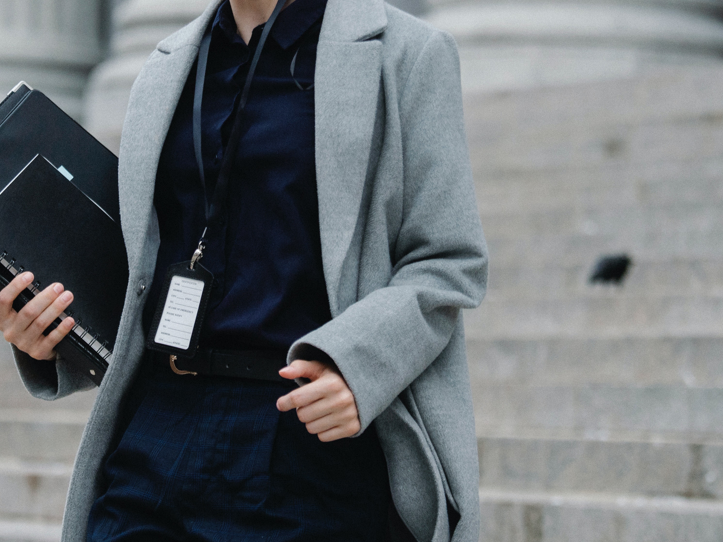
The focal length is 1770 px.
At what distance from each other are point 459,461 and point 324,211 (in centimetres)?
35

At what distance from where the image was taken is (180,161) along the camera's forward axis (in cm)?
227

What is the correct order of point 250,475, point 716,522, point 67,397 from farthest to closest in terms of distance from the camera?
point 67,397 → point 716,522 → point 250,475

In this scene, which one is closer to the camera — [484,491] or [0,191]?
[0,191]

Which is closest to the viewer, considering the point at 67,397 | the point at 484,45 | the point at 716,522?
the point at 716,522

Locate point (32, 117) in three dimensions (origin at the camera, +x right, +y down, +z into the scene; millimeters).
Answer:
(-438, -205, 2345)

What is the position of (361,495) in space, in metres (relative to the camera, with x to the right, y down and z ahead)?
(0.00, 0.28, 2.18)

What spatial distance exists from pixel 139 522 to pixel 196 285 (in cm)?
30

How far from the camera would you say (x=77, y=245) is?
2.33 metres

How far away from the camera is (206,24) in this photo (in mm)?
2356

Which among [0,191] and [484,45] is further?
[484,45]

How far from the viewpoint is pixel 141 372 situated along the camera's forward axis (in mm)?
2287

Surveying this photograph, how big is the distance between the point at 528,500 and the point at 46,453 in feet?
6.92

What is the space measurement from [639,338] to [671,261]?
2.53 ft

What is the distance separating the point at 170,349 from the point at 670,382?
11.1 feet

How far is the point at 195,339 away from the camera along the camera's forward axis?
7.03 ft

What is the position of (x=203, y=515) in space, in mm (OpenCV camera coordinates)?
(-189, 294, 2124)

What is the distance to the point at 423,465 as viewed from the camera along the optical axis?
2.18 metres

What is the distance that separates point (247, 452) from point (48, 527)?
3.58 m

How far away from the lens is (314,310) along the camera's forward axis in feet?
7.27

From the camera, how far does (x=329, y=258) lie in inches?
85.6

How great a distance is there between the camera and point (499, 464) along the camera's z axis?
500 cm

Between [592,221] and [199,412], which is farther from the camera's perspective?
[592,221]
